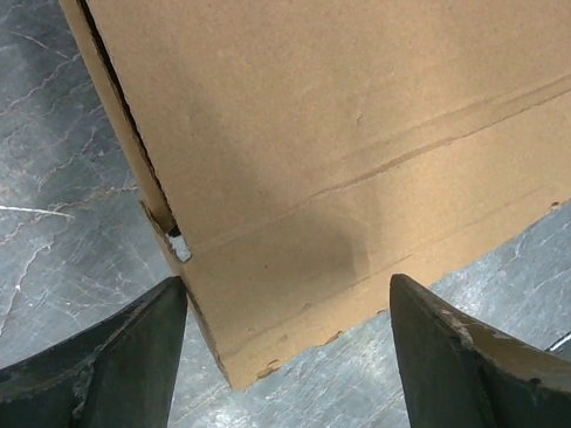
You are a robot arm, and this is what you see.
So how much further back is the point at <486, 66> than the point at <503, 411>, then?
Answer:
Approx. 9.0 cm
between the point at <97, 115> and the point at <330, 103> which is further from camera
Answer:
The point at <97, 115>
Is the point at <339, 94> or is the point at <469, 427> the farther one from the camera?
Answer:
The point at <339, 94>
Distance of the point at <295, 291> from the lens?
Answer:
Approx. 15.0 cm
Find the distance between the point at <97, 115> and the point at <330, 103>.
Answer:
Approx. 10.1 cm
